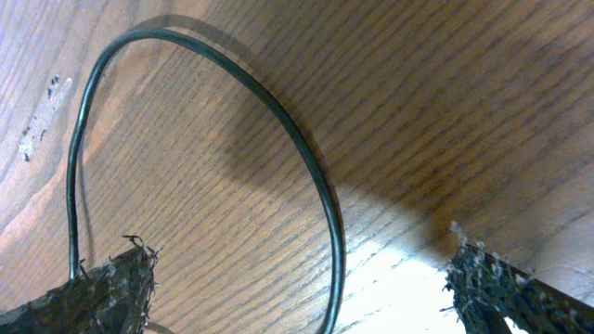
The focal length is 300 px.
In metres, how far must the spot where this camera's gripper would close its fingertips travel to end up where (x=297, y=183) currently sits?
0.040

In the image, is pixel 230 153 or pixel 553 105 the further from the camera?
pixel 230 153

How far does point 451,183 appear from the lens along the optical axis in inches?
3.93

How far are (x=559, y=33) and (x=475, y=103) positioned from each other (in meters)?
0.026

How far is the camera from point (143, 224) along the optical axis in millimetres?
166

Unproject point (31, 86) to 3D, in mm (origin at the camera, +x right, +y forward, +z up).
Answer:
(-169, 192, 51)

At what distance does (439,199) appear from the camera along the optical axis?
4.01 inches

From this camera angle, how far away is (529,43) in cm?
8.6

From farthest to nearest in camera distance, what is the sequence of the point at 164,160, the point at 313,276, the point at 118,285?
the point at 164,160, the point at 313,276, the point at 118,285

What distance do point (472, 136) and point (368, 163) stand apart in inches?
1.35

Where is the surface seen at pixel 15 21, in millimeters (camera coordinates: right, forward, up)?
(-176, 189, 91)

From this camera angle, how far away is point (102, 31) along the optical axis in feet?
0.518

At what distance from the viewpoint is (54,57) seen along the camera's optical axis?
178 mm

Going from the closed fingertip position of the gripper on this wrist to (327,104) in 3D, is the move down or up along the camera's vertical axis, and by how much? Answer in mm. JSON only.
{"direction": "up", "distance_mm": 58}

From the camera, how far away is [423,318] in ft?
0.360

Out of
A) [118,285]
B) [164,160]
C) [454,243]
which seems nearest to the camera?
[118,285]

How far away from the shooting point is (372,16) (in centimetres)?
10.2

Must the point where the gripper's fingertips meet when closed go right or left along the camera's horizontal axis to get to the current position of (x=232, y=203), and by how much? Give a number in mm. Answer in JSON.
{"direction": "left", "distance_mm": 28}

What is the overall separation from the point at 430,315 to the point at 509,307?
0.043m

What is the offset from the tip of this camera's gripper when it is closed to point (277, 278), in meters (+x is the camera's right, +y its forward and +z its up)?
(-0.007, 0.039, -0.016)

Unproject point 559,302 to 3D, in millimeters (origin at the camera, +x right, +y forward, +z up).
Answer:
(55, 62, -29)

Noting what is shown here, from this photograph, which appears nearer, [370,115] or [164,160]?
[370,115]

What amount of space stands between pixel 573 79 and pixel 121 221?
0.680 feet

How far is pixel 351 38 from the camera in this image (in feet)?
0.349

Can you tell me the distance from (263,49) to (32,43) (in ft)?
0.544

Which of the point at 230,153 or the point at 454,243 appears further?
the point at 230,153

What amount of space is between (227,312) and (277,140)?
0.298ft
